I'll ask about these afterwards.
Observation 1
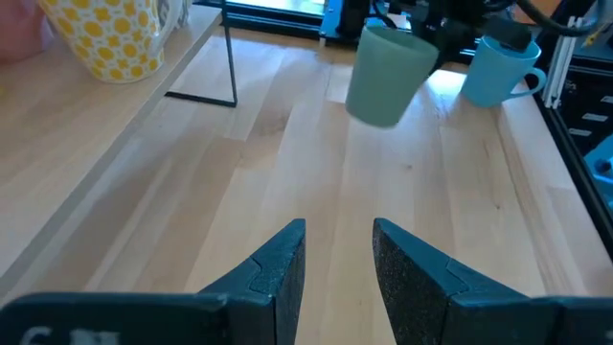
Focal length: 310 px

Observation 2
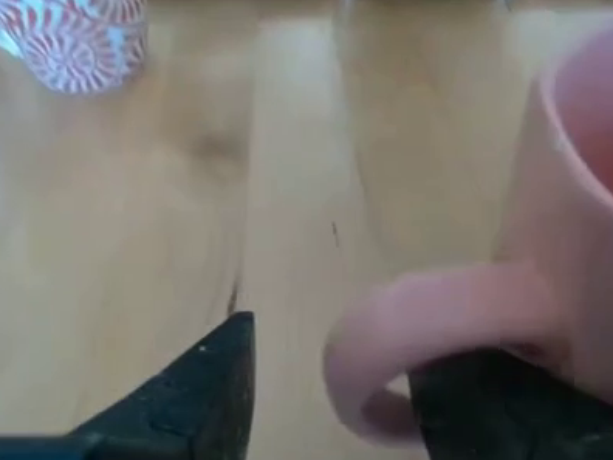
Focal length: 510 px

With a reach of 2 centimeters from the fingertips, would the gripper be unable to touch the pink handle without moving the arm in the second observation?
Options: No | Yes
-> Yes
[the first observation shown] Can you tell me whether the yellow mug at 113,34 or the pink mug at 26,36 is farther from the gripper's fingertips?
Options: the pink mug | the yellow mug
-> the pink mug
